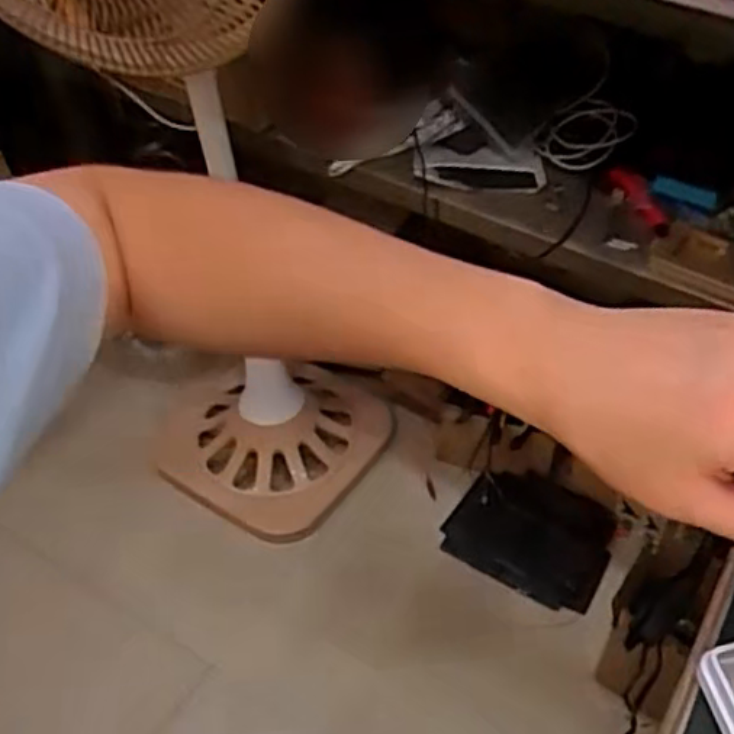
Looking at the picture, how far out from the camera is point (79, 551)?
1224mm

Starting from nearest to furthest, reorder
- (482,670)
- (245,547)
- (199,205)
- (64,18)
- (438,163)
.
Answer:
1. (199,205)
2. (64,18)
3. (438,163)
4. (482,670)
5. (245,547)

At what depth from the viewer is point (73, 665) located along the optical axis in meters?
1.152

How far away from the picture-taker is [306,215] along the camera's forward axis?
373mm

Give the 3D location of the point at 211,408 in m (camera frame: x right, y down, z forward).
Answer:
(-0.232, 0.064, 1.371)

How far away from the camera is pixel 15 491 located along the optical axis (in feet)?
4.114

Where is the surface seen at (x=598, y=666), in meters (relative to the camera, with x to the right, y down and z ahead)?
(0.298, 0.382, 1.084)

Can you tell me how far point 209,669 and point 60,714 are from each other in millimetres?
178

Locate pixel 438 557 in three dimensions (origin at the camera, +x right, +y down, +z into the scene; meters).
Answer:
(0.106, 0.269, 1.221)

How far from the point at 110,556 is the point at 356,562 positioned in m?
0.329

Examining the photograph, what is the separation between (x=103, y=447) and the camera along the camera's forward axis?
1307mm

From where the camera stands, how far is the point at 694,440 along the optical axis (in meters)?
0.281

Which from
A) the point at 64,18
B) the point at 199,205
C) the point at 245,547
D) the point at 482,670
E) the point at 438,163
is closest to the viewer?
the point at 199,205

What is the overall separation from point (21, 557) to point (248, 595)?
30.0 cm

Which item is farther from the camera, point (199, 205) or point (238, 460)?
point (238, 460)

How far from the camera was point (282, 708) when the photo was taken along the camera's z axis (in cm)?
112.9

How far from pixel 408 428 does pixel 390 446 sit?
0.045 m

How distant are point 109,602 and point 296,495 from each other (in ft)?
0.911

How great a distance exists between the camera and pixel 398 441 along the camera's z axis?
4.335 feet

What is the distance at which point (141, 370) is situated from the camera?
144.6 centimetres

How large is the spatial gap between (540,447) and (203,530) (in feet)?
1.604

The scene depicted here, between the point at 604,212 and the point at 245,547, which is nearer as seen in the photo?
the point at 604,212

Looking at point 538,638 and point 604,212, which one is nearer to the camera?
point 604,212
